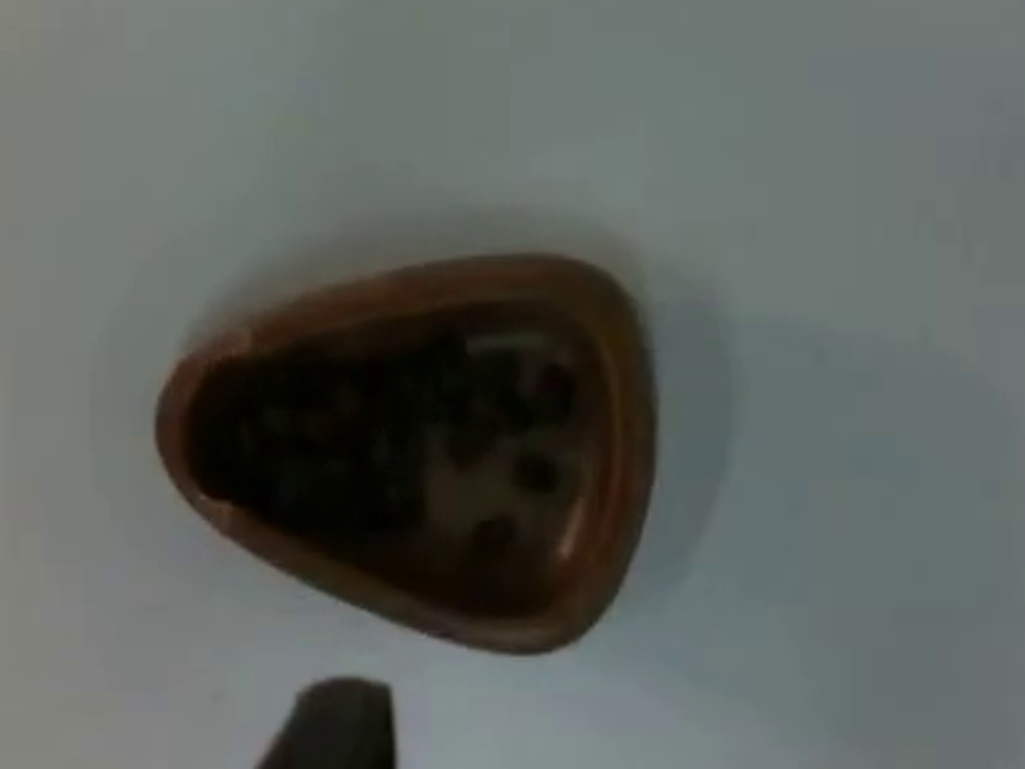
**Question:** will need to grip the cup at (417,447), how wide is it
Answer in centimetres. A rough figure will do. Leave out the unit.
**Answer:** 9

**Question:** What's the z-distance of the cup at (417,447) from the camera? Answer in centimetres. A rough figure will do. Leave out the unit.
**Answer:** 32

